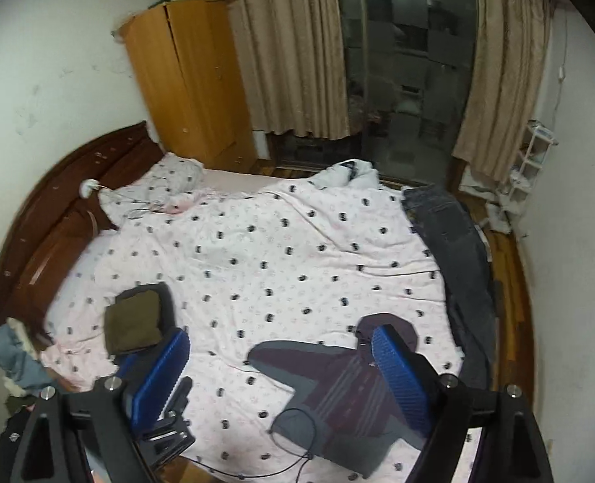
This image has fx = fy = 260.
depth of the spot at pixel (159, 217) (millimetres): 1106
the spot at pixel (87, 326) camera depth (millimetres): 811
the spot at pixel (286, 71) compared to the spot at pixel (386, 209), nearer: spot at pixel (386, 209)
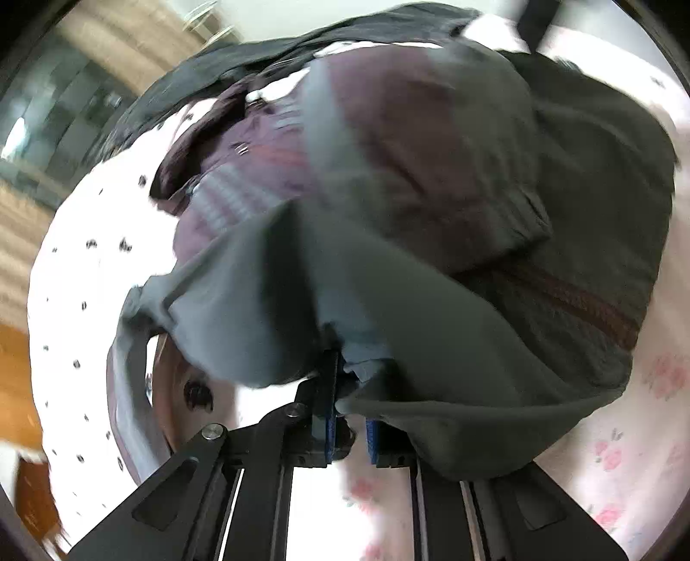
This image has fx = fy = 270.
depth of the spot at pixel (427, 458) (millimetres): 61
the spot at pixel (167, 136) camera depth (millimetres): 401
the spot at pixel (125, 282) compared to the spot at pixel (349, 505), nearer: spot at pixel (349, 505)
